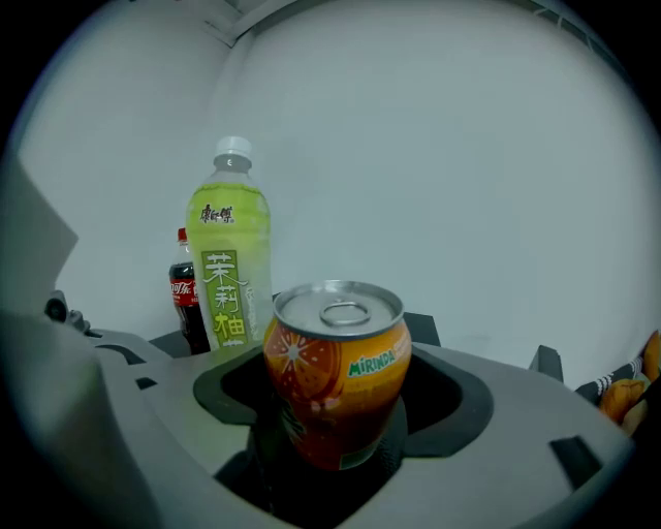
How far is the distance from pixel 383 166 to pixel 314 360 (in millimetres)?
405

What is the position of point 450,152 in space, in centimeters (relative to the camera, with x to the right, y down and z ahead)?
(27.1, -26.1, 26.1)

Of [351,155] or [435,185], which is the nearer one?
[435,185]

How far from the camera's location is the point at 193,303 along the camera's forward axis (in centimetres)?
14.8

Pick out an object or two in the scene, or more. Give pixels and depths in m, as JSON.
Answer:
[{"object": "can", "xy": [336, 373], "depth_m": 0.049}]

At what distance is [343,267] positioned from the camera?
40.2cm

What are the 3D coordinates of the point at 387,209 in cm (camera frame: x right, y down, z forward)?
(12.7, -13.1, 34.0)

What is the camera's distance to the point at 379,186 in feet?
1.11

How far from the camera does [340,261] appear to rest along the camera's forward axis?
1.324 feet

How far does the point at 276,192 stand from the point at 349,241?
28.3cm

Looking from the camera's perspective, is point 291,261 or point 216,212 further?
point 291,261

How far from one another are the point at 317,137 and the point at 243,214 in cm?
43.4

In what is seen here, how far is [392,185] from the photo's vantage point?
0.33m

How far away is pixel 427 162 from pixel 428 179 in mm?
41

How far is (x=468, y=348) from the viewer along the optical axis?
30.9 centimetres

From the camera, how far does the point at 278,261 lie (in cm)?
48.2

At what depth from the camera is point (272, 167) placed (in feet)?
1.44
